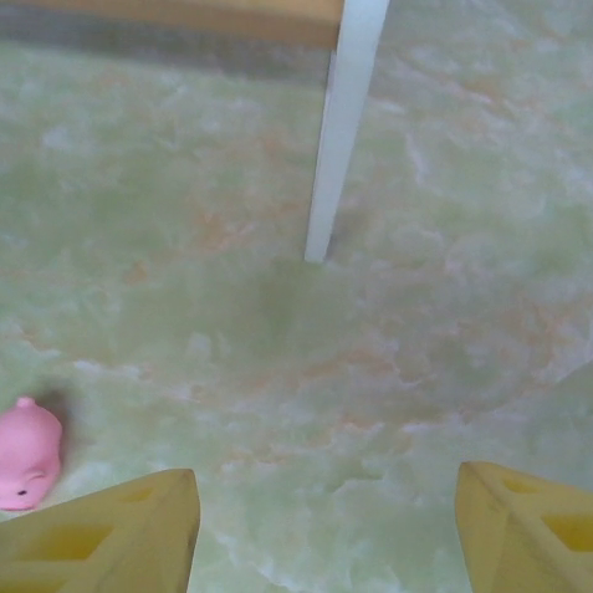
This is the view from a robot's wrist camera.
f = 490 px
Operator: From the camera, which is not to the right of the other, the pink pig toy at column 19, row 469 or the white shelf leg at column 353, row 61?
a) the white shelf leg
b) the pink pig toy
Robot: b)
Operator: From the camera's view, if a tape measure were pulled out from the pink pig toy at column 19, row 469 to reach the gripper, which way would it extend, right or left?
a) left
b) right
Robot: b)
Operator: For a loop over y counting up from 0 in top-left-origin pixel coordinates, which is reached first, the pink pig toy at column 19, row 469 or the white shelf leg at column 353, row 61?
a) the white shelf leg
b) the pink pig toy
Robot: a)
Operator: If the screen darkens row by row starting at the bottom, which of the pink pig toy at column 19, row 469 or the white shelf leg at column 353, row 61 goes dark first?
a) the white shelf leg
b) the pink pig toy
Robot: b)
